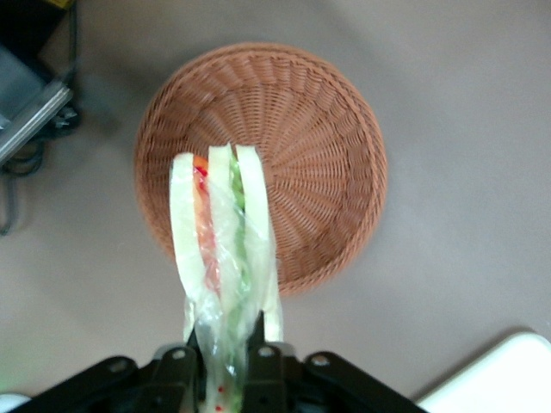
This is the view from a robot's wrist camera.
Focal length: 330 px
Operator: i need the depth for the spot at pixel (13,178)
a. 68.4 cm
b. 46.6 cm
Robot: b
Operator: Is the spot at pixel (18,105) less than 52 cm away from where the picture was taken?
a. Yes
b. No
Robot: a
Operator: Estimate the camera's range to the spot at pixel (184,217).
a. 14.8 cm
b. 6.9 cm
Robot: a
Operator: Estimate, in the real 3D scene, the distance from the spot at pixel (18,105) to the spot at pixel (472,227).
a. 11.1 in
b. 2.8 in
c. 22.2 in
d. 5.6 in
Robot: c
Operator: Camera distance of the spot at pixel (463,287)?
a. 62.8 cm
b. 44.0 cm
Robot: b
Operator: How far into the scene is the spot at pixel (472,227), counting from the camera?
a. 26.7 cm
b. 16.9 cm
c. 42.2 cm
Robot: c
